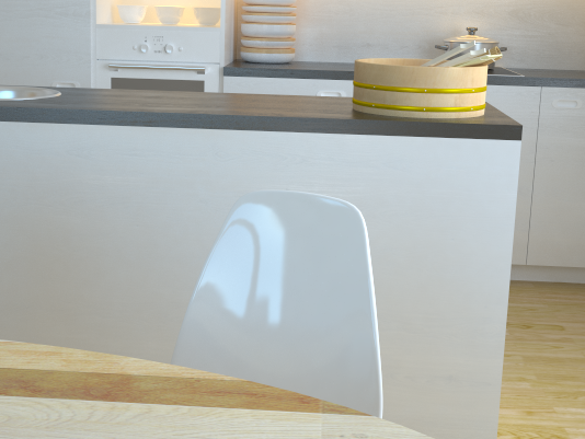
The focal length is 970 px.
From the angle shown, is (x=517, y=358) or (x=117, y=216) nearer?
(x=117, y=216)

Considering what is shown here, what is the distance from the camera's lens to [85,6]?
4273 mm

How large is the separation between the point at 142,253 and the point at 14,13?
211 centimetres

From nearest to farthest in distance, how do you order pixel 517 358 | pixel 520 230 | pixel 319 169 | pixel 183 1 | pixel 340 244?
pixel 340 244, pixel 319 169, pixel 517 358, pixel 520 230, pixel 183 1

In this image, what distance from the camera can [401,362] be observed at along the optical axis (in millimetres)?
2680

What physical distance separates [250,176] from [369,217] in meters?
0.34

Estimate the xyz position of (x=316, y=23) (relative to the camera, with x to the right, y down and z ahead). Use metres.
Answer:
(0.12, -0.98, 4.83)

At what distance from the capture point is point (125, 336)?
2.69 m

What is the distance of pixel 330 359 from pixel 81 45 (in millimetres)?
2925

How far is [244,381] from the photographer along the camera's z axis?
53.5 inches

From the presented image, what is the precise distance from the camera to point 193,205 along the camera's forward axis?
2.61 meters

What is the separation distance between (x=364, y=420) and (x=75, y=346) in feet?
5.32

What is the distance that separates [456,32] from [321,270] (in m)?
3.28

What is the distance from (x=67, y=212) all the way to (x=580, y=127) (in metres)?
2.55

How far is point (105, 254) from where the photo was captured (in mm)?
2644

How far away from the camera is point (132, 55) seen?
433 cm

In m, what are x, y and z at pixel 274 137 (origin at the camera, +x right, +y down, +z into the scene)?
(-0.05, -0.22, 2.55)

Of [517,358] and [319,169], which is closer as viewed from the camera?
[319,169]

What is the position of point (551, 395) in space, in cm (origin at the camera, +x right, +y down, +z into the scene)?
(85, 58, 323)

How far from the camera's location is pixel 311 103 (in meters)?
2.89

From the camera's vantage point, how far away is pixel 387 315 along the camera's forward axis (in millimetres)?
2651

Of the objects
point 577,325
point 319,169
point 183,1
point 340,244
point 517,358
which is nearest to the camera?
point 340,244

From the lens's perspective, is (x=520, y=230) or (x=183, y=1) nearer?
(x=520, y=230)
